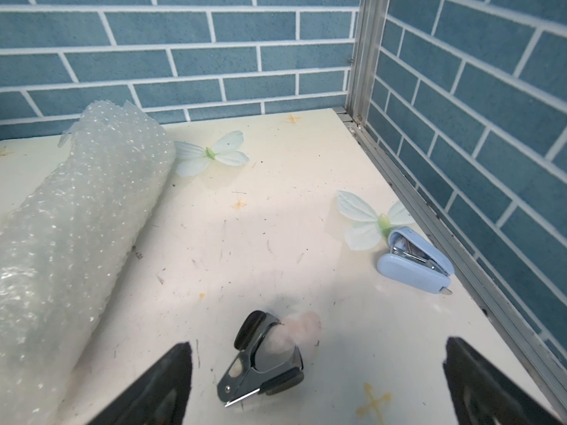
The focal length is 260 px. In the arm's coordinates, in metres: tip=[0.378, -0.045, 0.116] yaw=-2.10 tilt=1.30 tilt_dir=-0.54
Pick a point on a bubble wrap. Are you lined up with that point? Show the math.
Bubble wrap: at (28, 302)
Where the gripper would land, going straight down: (304, 417)
Gap right in the picture ≈ -0.159 m
Gap up in the picture ≈ 0.034 m
Picture right, in the arm's axes = (cos(yaw), sin(yaw)) = (cos(-2.10), sin(-2.10)) = (-0.505, -0.863)
Picture up, in the arm's axes = (-sin(yaw), cos(yaw)) = (0.863, -0.505)
Move = gap right × picture right + gap up × picture up = -0.159 × (-0.505, -0.863) + 0.034 × (0.863, -0.505) = (0.110, 0.120) m
Target = tip + move = (0.378, -0.045) + (0.110, 0.120) = (0.488, 0.075) m
Distance to move = √(0.110² + 0.120²) = 0.163 m
Lined up (within 0.02 m)? 0.163 ≥ 0.02, so no
